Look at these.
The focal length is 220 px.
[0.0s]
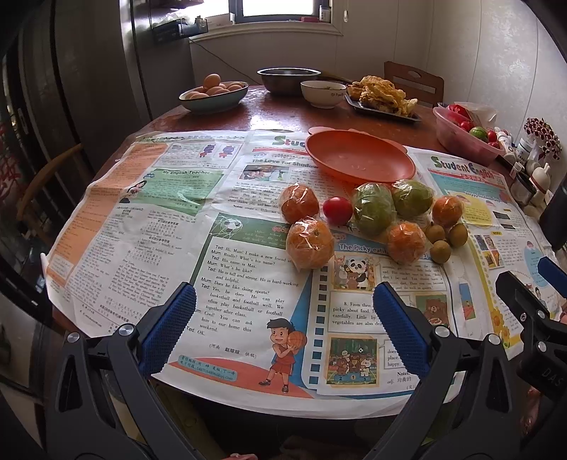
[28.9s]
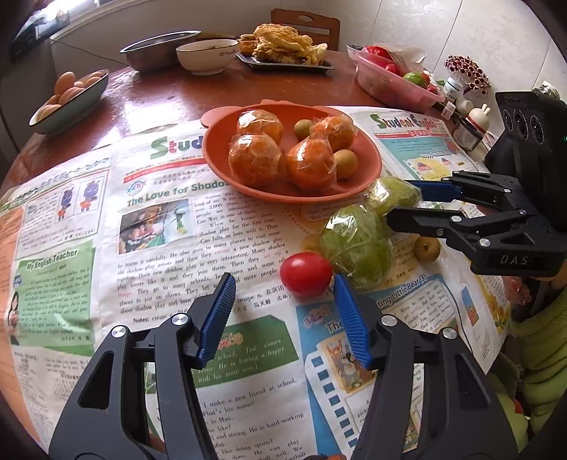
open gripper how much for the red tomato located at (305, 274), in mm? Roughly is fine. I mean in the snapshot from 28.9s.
29 mm
